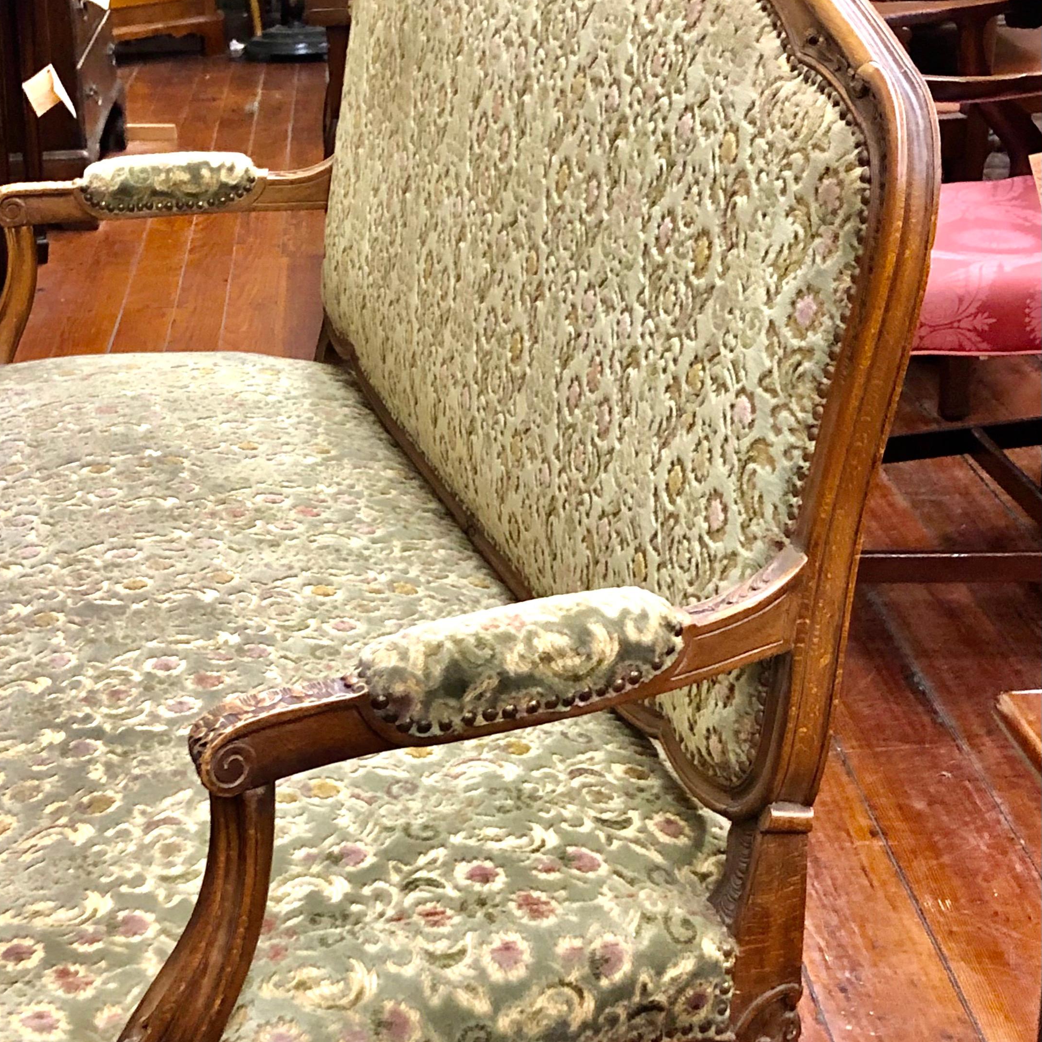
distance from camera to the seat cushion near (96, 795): 209cm
